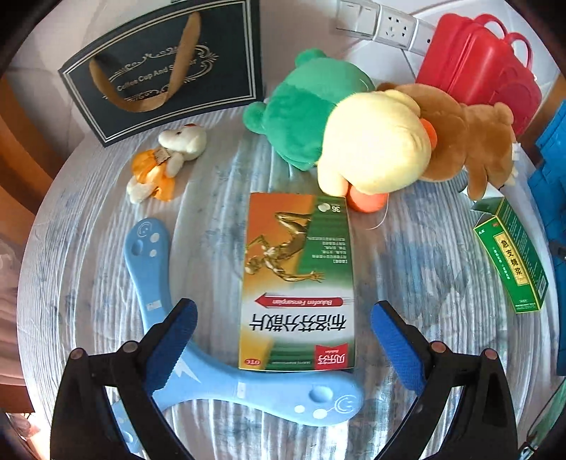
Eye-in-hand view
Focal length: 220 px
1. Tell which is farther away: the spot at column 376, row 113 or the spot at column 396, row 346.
the spot at column 376, row 113
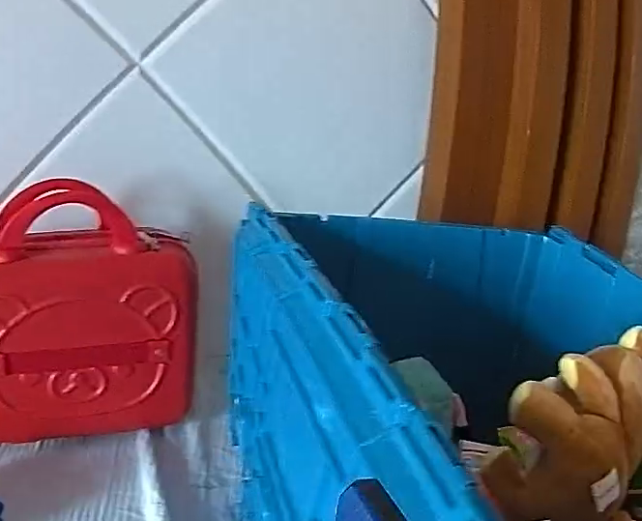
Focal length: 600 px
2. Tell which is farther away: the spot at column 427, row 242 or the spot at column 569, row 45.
the spot at column 569, row 45
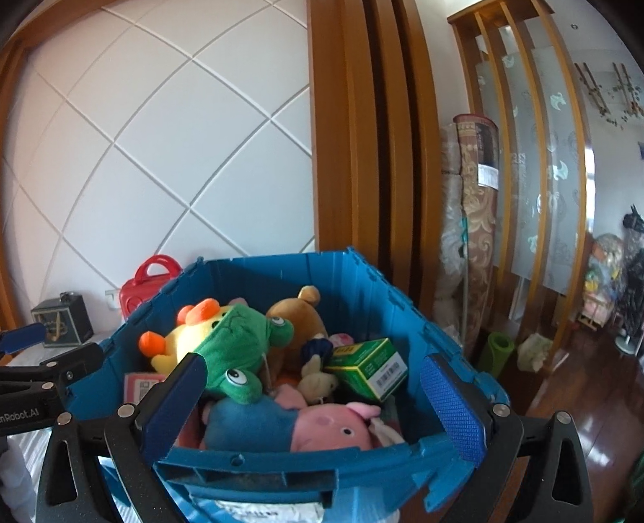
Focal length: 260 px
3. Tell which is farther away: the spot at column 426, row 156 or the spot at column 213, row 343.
the spot at column 426, row 156
